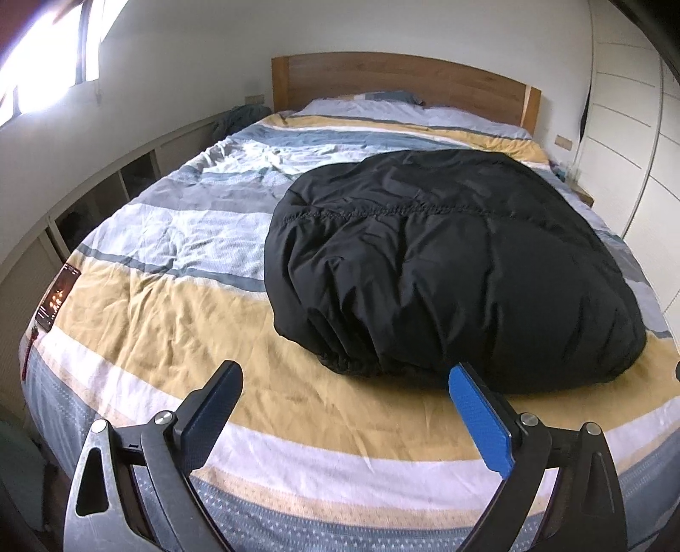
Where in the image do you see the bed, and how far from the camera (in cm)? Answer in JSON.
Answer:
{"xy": [148, 323], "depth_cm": 29.6}

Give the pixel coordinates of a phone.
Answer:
(57, 299)

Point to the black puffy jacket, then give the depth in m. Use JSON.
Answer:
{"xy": [446, 272], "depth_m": 0.198}

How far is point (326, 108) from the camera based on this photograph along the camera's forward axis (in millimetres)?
1289

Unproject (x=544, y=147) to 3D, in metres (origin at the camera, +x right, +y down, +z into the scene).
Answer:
(1.494, -1.073, 1.319)

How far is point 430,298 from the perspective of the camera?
0.193m

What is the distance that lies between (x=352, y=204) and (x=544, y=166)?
1.441m

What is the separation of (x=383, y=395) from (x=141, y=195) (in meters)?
0.790

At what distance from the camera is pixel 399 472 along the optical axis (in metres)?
0.189

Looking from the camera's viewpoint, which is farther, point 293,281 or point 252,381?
point 252,381

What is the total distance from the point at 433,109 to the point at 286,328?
1.592 meters

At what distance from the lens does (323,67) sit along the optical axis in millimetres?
1287

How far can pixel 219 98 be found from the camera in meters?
1.397

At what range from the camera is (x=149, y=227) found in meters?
0.457

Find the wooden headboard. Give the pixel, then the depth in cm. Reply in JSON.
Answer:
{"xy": [404, 81], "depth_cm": 126.9}

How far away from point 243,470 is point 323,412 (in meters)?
0.098

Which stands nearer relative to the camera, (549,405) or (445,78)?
(549,405)

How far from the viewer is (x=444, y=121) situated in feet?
3.853

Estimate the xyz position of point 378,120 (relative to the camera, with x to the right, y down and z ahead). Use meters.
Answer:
(0.180, -0.934, 1.220)

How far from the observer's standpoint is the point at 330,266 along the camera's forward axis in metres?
0.215

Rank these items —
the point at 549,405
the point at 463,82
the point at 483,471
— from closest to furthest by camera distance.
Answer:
the point at 483,471, the point at 549,405, the point at 463,82
